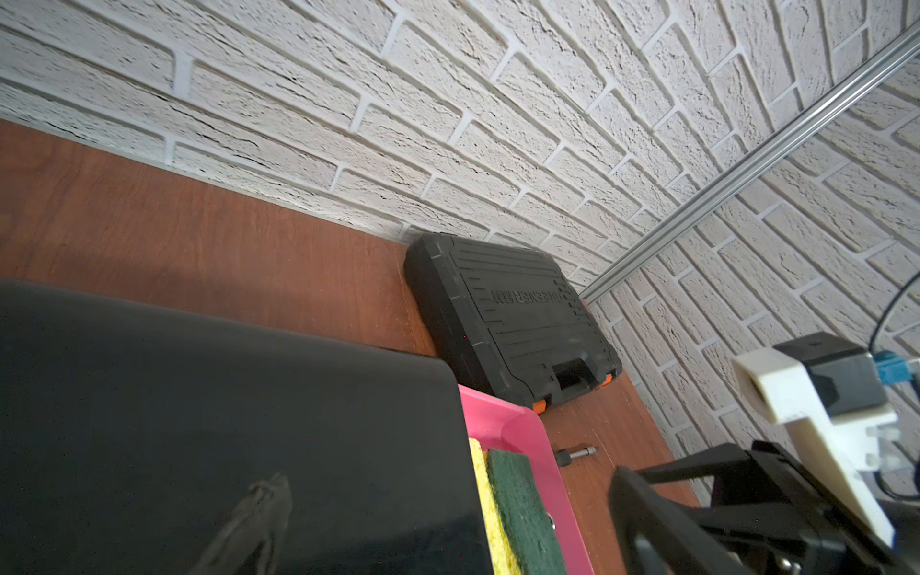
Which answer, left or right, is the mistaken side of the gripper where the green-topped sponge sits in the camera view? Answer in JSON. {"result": "left"}
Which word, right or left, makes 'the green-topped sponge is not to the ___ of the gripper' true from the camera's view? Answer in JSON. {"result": "left"}
